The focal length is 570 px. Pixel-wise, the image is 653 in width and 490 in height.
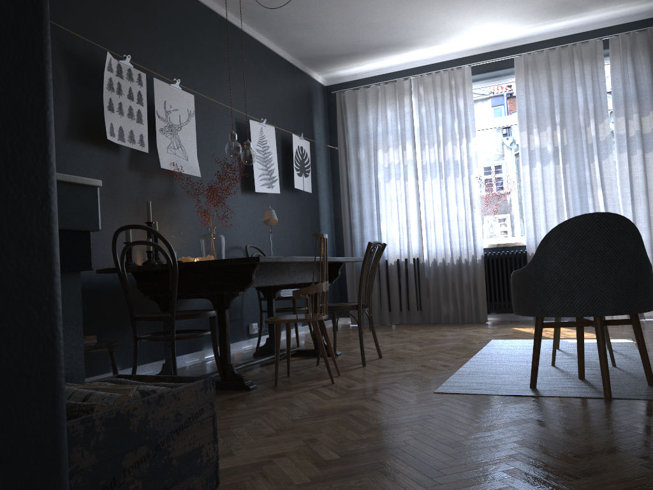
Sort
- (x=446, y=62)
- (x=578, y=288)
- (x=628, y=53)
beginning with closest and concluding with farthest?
(x=578, y=288)
(x=628, y=53)
(x=446, y=62)

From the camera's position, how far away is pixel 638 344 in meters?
2.66

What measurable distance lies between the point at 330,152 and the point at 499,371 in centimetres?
434

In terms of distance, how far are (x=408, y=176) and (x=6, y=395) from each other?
5.73 meters

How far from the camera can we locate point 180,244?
427cm

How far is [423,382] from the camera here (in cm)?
304

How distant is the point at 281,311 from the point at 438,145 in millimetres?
2765

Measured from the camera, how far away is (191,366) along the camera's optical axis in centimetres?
413

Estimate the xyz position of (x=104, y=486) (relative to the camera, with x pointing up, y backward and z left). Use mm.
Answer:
(-527, -1283, 503)

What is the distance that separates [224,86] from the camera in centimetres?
497

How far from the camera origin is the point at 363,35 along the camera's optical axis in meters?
5.71

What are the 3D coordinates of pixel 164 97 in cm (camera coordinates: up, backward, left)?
(112, -407, 117)

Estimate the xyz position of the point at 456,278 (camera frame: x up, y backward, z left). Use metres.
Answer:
(-0.26, -6.11, -1.40)

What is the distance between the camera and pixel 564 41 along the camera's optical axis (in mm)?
5893

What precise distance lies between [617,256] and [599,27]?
4280 mm

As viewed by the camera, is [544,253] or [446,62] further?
[446,62]

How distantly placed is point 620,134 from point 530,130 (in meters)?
0.83

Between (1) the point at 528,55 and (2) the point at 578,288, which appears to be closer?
(2) the point at 578,288

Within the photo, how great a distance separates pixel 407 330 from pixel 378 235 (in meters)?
1.26

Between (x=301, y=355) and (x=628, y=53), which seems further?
(x=628, y=53)

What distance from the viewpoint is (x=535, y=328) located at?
2.73 meters

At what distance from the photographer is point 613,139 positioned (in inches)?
232

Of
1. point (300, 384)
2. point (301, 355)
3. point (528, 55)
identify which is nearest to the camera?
point (300, 384)
